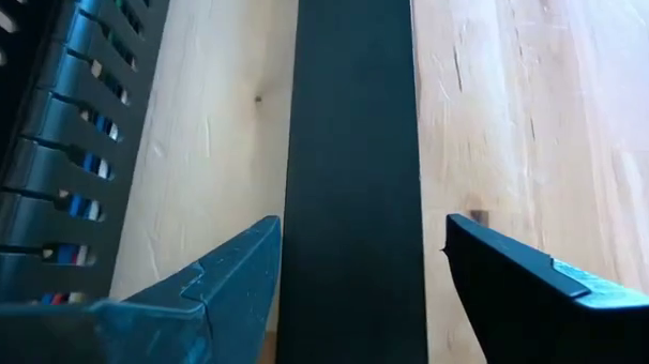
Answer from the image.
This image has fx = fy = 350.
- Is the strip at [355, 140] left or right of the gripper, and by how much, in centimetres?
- Left 0.2 cm.
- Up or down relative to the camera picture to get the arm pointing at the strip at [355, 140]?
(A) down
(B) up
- (B)
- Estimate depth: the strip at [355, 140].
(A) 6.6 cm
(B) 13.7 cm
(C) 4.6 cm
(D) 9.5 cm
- (B)
